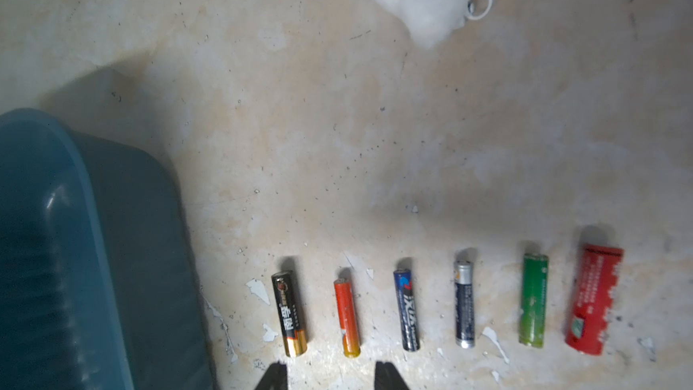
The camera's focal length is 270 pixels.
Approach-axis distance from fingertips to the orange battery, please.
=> 5.8 cm
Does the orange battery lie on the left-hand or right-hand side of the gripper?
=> Right
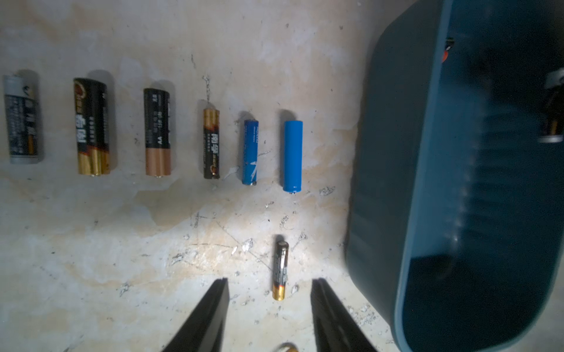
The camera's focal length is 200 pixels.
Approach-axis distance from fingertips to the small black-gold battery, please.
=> 4.4 cm
